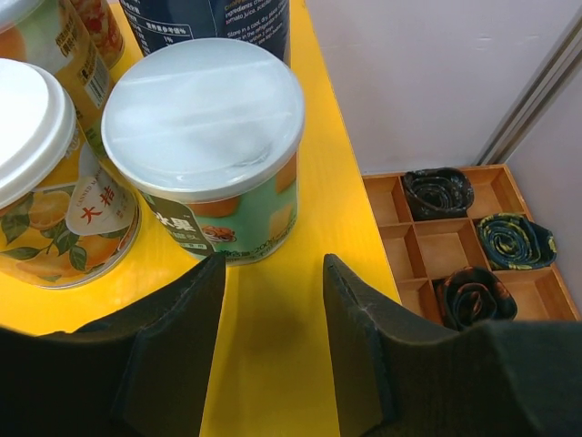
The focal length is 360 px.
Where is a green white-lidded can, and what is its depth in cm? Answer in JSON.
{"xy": [205, 117], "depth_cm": 11.1}
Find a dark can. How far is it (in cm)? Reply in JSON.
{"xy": [162, 23], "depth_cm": 13.0}
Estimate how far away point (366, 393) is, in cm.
6.8
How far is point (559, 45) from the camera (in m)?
0.408
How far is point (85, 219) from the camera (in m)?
0.137
